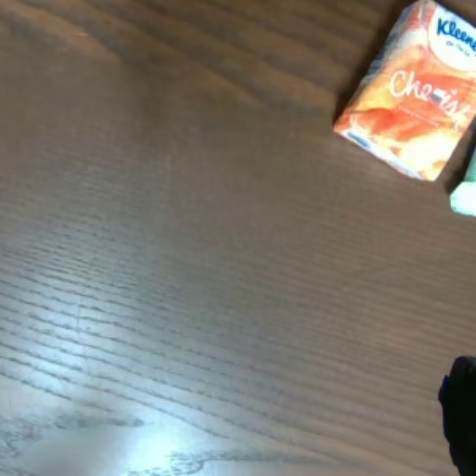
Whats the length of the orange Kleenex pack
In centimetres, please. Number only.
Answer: 7.4
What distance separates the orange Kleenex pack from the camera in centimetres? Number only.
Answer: 23.9
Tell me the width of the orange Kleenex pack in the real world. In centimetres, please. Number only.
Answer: 5.3
